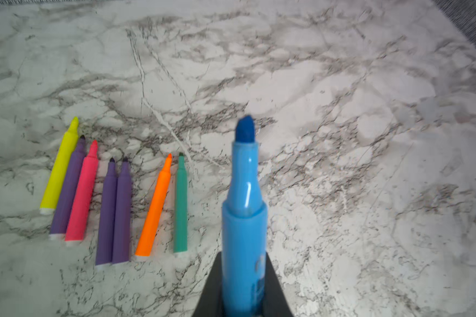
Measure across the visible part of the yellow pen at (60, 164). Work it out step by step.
Physical size ≈ 12.1 cm
Opposite edges: (45, 214), (76, 117)
Apparent size = √((76 - 45)² + (214 - 117)²) = 102 px
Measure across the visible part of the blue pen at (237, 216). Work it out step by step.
Physical size ≈ 1.4 cm
Opposite edges: (222, 216), (267, 216)
Apparent size = 267 - 222 = 45 px
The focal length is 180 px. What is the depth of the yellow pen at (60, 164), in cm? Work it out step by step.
Depth = focal length × physical size / apparent size = 180 × 12.1 / 102 = 21.4 cm
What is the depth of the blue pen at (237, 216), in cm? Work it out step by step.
Depth = focal length × physical size / apparent size = 180 × 1.4 / 45 = 5.6 cm
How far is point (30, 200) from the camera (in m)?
0.221
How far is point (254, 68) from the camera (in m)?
0.335
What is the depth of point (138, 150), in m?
0.257
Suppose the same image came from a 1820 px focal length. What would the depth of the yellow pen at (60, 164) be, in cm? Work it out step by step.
Depth = focal length × physical size / apparent size = 1820 × 12.1 / 102 = 215.9 cm
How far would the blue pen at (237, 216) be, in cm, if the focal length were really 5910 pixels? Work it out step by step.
Depth = focal length × physical size / apparent size = 5910 × 1.4 / 45 = 183.9 cm
